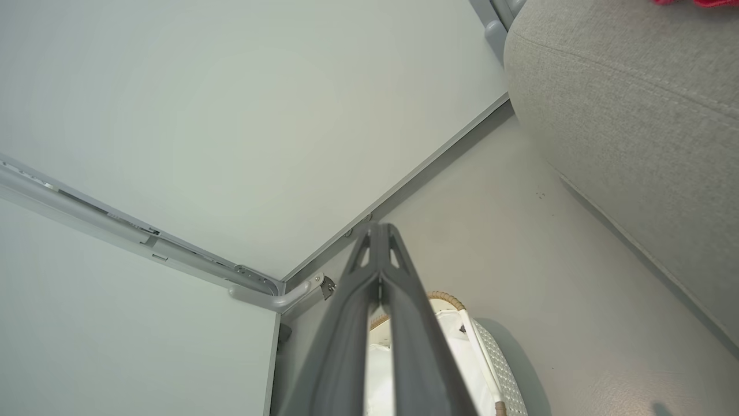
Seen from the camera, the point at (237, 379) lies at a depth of 0.697 metres.
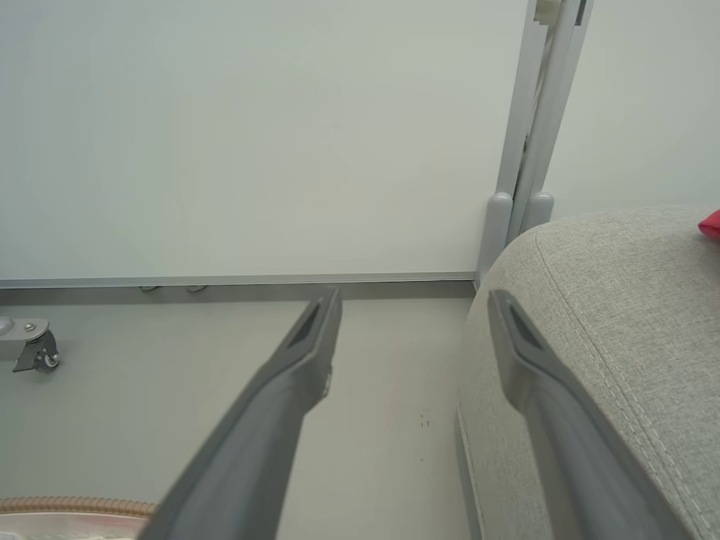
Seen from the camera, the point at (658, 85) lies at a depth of 0.461 metres.
